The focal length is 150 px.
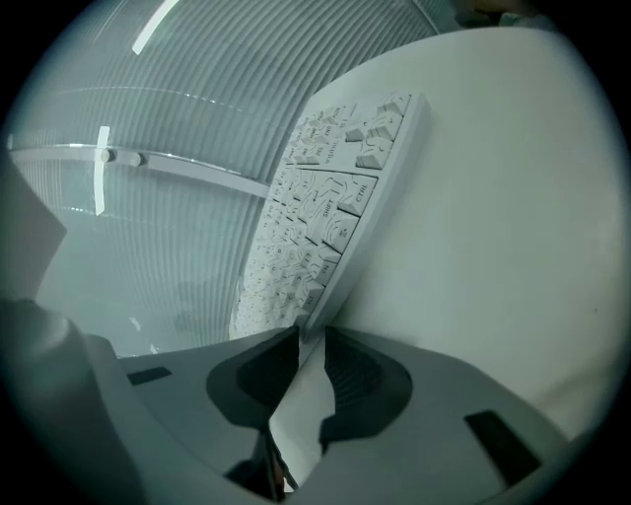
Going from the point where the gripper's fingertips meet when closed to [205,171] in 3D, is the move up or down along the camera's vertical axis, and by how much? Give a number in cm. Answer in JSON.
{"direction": "up", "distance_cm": 22.1}

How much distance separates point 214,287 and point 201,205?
0.906ft

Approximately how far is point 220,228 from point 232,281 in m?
0.193

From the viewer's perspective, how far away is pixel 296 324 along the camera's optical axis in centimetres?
10.3

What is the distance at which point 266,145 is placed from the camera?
11.61 inches

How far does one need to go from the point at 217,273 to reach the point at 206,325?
11.58 inches

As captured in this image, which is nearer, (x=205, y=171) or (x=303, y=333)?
(x=303, y=333)

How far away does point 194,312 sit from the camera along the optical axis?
0.445 m

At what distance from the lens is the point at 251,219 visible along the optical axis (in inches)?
15.05

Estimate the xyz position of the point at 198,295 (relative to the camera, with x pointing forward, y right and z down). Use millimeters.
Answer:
(421, -401, 150)

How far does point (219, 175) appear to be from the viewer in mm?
266

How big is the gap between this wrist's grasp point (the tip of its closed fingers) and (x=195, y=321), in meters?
0.634

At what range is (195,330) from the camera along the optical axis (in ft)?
1.602

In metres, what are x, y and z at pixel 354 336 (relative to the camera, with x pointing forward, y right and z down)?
(0.082, 0.023, 0.052)

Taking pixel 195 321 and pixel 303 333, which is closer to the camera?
pixel 303 333

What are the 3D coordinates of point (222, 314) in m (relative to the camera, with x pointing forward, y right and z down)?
(0.507, -0.371, 0.248)

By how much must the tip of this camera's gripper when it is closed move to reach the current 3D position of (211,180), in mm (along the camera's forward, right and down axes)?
(156, -216, -206)

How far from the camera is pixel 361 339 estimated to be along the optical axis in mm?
77

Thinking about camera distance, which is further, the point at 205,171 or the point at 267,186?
the point at 267,186

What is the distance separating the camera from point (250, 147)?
28.2 centimetres

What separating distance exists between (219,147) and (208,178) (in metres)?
0.073

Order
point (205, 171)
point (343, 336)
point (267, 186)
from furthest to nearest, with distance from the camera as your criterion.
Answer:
point (267, 186), point (205, 171), point (343, 336)

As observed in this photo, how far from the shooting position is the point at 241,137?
0.856 ft

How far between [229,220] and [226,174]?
124mm

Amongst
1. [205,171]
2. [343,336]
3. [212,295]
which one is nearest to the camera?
[343,336]

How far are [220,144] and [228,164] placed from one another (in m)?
0.048

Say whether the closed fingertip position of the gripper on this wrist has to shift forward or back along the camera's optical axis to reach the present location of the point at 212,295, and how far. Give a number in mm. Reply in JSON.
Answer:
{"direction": "forward", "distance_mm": 341}
